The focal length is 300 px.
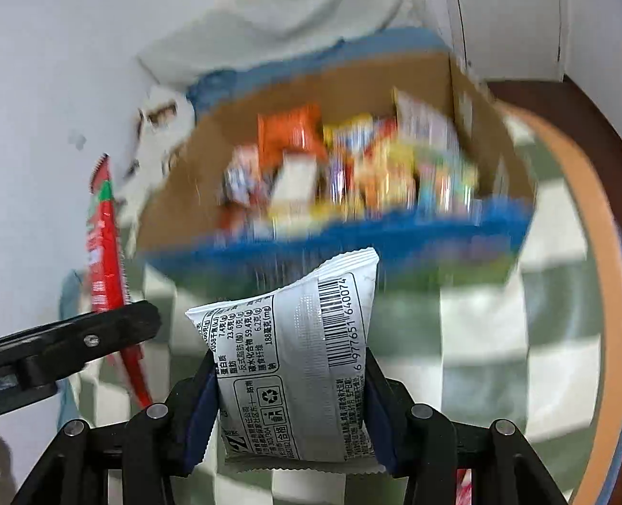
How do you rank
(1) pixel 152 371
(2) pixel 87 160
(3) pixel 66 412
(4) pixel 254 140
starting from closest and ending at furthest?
1. (1) pixel 152 371
2. (4) pixel 254 140
3. (3) pixel 66 412
4. (2) pixel 87 160

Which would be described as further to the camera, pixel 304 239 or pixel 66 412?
pixel 66 412

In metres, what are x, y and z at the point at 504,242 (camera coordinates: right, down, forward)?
(0.129, -0.009, 0.167)

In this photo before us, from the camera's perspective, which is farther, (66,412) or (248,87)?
(248,87)

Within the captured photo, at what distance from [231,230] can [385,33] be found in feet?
4.83

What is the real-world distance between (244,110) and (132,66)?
1.60 meters

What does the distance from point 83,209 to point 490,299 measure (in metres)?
1.36

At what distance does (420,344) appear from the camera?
0.23 metres

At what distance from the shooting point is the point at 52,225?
2.691 ft

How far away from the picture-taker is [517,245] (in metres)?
0.17

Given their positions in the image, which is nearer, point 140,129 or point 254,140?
point 254,140

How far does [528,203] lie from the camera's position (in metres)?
0.16

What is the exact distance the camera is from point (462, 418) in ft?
0.63

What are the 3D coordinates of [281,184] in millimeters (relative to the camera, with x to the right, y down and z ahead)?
(-35, -82, 350)

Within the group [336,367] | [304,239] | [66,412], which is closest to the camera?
[336,367]

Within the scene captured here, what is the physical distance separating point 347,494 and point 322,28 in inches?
68.70

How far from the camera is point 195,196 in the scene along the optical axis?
1.174 ft

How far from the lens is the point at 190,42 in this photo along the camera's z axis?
1.27 meters

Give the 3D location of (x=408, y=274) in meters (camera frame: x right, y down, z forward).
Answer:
(0.077, 0.016, 0.224)

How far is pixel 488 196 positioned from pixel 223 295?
299 millimetres

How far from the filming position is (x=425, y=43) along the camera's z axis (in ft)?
3.50

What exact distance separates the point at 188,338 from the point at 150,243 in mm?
126

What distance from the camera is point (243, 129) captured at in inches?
16.16
